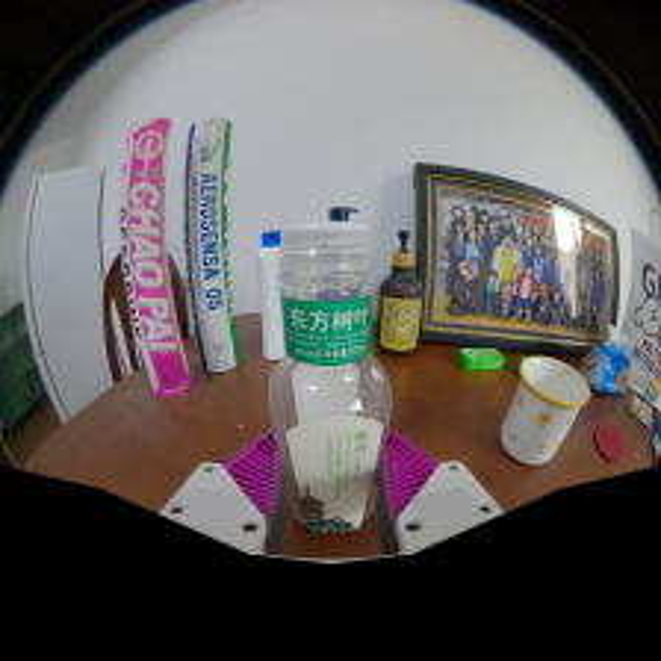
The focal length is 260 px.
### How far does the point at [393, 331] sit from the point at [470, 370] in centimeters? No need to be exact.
The Euclidean distance from the point at [470, 370] to the point at [393, 331] measures 14 cm.

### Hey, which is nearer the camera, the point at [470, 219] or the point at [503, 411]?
Of the point at [470, 219] and the point at [503, 411], the one in front from the camera's view is the point at [503, 411].

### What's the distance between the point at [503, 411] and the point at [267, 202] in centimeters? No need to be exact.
The actual distance between the point at [503, 411] and the point at [267, 202] is close to 61 cm.

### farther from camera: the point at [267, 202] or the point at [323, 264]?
Between the point at [267, 202] and the point at [323, 264], the one lying at greater depth is the point at [267, 202].

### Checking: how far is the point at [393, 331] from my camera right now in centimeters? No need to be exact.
The distance between the camera and the point at [393, 331] comes out to 40 cm.

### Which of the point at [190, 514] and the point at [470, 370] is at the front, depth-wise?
Comparing the point at [190, 514] with the point at [470, 370], the nearer to the camera is the point at [190, 514].

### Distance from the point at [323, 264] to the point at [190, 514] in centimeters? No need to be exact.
The estimated distance from the point at [323, 264] to the point at [190, 514] is 10 cm.

